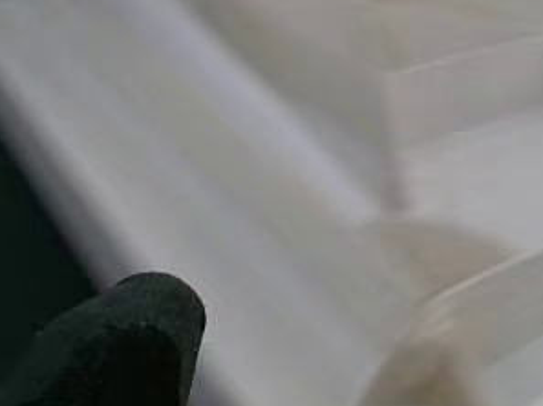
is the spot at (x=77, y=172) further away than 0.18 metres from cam Yes.
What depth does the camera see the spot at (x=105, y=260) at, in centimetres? 24.4 centimetres.
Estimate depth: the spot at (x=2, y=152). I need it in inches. 12.4 inches.
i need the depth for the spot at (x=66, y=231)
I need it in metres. 0.270 metres.
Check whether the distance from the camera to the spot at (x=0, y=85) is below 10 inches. No.
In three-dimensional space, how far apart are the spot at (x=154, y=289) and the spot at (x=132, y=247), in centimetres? 14.5 centimetres.
